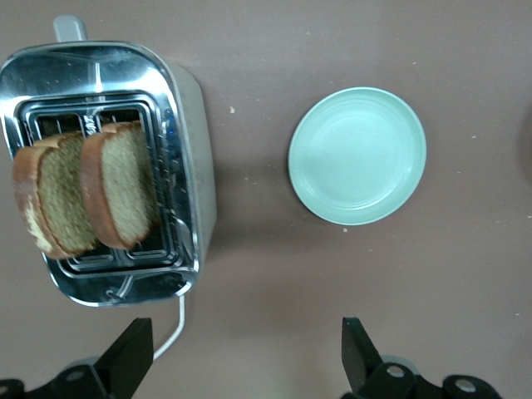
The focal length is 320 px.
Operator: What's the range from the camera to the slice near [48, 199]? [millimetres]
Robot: 255 millimetres.
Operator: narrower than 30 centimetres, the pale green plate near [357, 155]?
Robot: Yes.
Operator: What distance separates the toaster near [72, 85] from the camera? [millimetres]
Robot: 263 millimetres.
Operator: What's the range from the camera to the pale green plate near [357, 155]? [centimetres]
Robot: 47.9 centimetres.
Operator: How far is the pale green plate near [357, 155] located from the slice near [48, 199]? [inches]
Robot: 15.2 inches.
